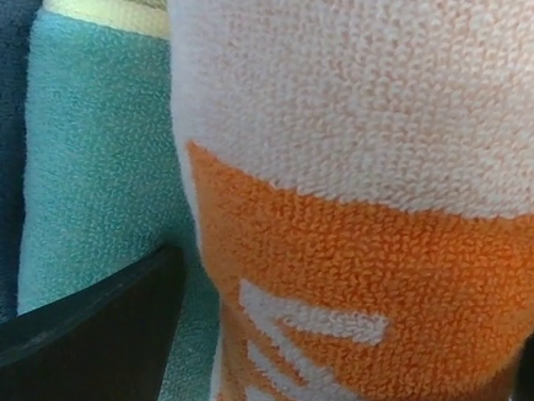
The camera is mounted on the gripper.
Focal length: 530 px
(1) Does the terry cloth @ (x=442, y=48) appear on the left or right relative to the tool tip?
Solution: right
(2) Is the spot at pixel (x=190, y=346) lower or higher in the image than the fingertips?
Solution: lower
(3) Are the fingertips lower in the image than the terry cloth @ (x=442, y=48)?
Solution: yes
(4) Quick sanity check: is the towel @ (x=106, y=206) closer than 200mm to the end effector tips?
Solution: yes
